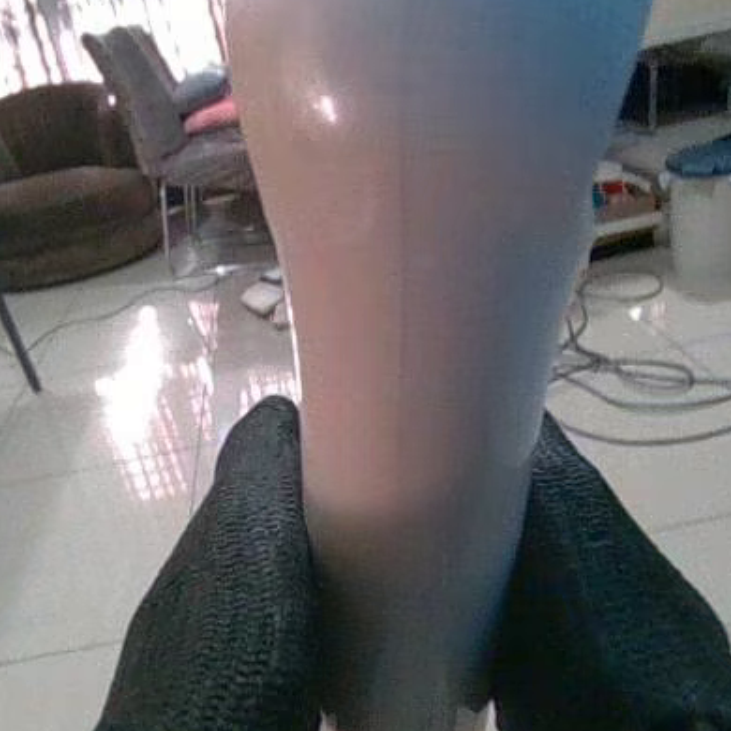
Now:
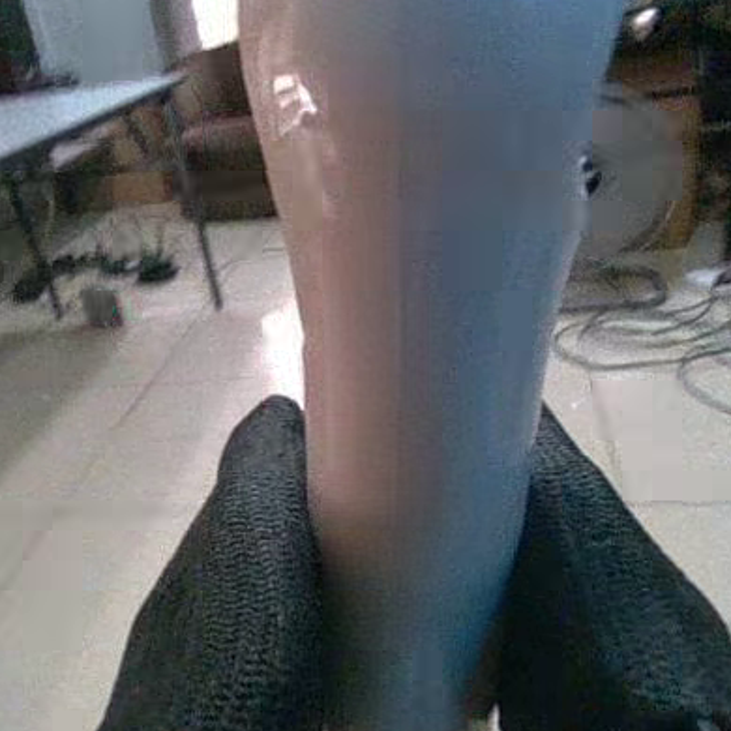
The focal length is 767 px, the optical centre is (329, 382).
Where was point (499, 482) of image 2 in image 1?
on the gripper
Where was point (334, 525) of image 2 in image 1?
on the gripper
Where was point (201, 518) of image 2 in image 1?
on the gripper
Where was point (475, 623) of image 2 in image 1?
on the gripper
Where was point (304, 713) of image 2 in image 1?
on the gripper
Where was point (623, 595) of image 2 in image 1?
on the gripper
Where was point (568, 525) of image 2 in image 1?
on the gripper
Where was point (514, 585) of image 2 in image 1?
on the gripper
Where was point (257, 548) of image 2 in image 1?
on the gripper
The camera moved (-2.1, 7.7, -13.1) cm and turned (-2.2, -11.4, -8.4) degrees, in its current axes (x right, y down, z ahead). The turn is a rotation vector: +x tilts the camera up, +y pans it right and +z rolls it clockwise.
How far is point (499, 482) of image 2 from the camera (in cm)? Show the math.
Same point in image 1: it moves with the camera, so can't triangulate
Estimated depth ~ 6.2 cm
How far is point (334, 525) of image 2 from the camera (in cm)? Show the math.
Same point in image 1: it moves with the camera, so can't triangulate
Estimated depth ~ 6.7 cm
